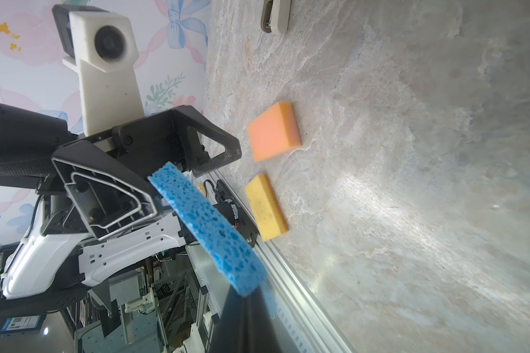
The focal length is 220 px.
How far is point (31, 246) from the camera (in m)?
0.292
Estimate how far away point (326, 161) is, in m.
0.313
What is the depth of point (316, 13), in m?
0.292
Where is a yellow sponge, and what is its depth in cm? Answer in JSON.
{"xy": [260, 194], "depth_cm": 42.9}
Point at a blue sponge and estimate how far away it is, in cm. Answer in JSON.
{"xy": [236, 260], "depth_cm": 8.4}
